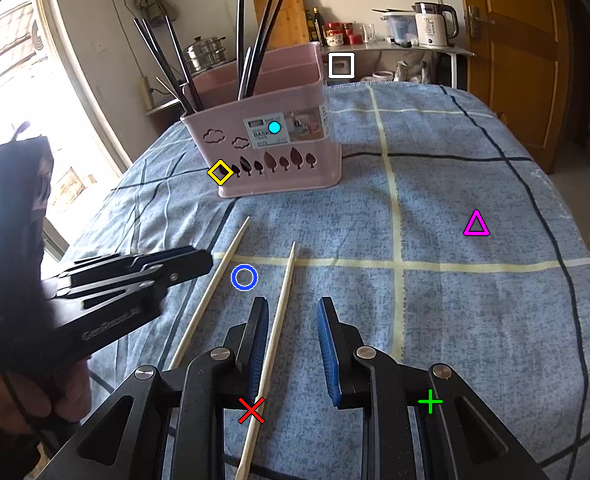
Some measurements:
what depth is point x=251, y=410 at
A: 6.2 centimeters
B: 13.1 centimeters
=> B
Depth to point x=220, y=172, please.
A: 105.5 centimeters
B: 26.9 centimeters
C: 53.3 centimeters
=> B
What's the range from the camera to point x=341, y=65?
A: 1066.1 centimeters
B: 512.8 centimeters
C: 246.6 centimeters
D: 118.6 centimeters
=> D
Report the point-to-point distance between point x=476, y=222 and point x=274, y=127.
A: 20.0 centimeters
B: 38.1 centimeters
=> A
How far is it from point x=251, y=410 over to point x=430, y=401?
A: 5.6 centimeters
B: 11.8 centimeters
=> B
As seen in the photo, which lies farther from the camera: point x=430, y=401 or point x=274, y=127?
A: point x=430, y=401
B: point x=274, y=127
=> B
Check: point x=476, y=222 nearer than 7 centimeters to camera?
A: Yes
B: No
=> B
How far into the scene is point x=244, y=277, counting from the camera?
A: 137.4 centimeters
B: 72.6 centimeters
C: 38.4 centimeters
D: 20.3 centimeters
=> D
